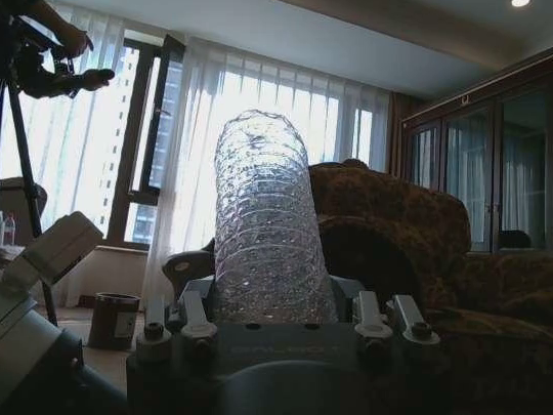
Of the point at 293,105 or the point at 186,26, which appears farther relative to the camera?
the point at 293,105

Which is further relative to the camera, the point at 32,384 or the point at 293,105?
the point at 293,105

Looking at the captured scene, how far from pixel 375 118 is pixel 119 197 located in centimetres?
253.1

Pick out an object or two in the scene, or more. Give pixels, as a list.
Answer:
- bottle [267,225]

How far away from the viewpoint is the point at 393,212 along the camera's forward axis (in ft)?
5.547

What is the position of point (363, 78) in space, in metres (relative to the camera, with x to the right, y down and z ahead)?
(0.813, -1.219, 3.792)

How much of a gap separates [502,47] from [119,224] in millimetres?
3434

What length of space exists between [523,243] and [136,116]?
296.9 centimetres

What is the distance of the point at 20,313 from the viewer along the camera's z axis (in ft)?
0.709

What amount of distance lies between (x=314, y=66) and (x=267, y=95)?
0.517 meters

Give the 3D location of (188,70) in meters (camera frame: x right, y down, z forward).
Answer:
(-0.734, -1.153, 3.293)

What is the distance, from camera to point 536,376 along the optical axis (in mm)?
1004

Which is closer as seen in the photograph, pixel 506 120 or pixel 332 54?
pixel 506 120

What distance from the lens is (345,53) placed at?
3.345 metres

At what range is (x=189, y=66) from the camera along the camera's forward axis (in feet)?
10.835

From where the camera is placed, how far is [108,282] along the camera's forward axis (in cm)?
302.4

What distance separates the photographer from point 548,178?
8.255 feet

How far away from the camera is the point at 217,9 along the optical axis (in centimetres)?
287.7
